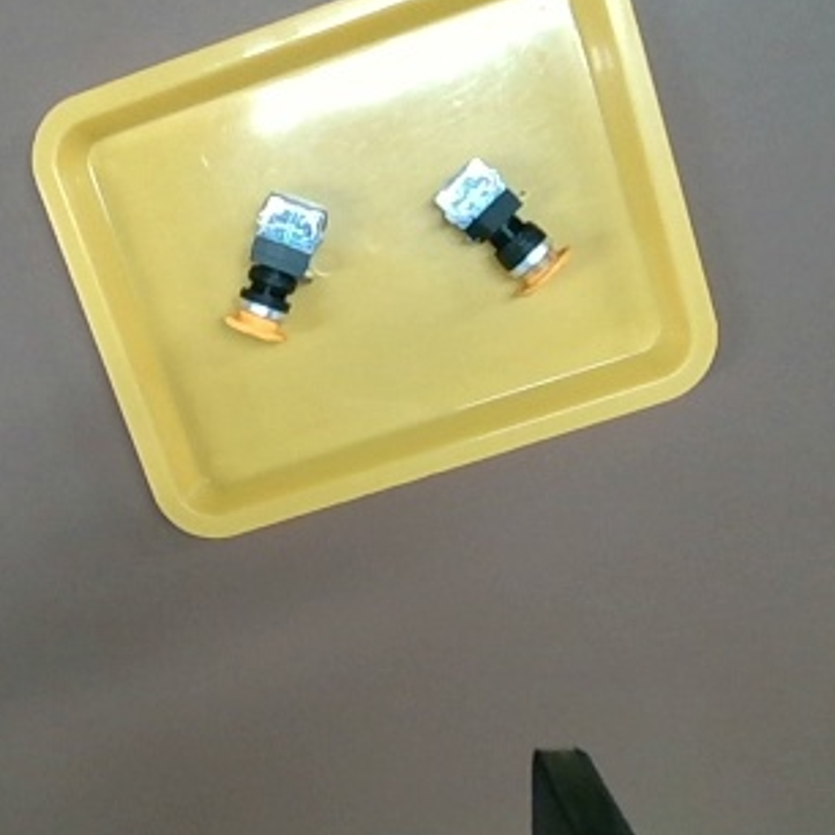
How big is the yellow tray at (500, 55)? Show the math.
True size ≈ 33.3 cm
Edge pixels: (96, 342), (668, 142)
Size in the image = √((668 − 96)² + (342 − 142)²) = 606 px
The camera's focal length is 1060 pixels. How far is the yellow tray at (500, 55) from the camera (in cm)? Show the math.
Distance = focal length × true size ÷ size in the image = 1060 × 33.3 ÷ 606 = 58.2 cm
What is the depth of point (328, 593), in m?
0.651
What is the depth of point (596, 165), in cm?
59.4
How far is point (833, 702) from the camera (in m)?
0.648
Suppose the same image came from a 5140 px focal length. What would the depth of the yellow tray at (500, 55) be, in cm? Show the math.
Distance = focal length × true size ÷ size in the image = 5140 × 33.3 ÷ 606 = 282.4 cm
